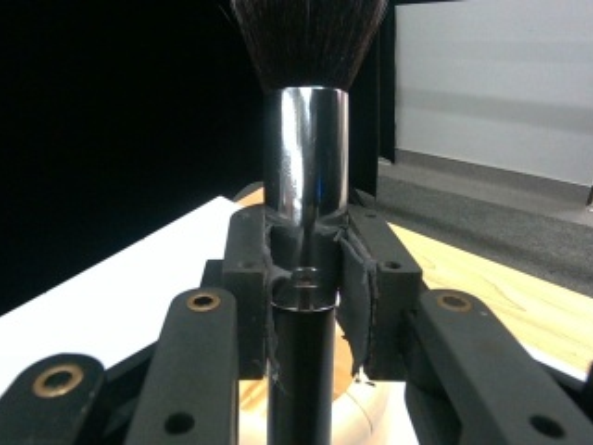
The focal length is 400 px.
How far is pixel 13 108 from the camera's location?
2.233ft

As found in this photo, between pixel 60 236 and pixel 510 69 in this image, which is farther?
pixel 510 69

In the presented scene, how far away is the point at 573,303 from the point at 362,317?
356mm

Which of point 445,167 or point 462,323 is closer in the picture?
point 462,323

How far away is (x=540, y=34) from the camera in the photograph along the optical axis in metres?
1.30

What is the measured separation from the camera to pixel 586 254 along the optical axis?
51.19 inches

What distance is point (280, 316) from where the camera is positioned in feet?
0.30

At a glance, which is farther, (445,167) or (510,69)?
(445,167)

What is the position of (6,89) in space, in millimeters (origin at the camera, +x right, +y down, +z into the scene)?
(-509, -233, 665)

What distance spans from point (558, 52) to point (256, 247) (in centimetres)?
154.4

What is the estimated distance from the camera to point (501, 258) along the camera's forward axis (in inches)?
52.33

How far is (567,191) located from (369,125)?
2.385ft

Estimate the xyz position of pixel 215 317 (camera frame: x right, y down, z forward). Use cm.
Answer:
(-1.3, 1.6, 6.6)

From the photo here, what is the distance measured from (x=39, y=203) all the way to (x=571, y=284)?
54.69 inches

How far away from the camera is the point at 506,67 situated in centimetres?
140.6

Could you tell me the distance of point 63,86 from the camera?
2.406 feet

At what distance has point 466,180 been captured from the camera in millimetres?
1706

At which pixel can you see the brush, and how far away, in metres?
(304, 186), 0.092 metres
